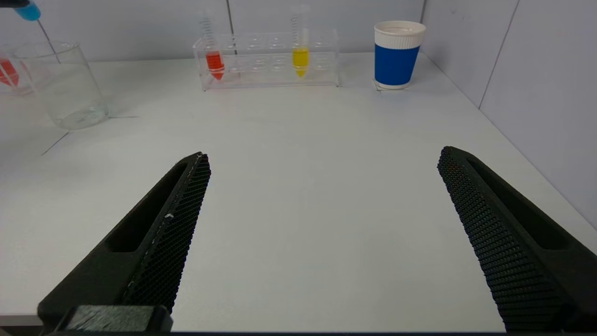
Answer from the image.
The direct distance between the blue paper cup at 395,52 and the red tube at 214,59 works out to 29.2 cm.
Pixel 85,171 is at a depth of 35.8 cm.
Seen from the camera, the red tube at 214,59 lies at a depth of 51.1 cm.
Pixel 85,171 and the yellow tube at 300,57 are 34.7 cm apart.
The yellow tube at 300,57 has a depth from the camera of 50.5 cm.
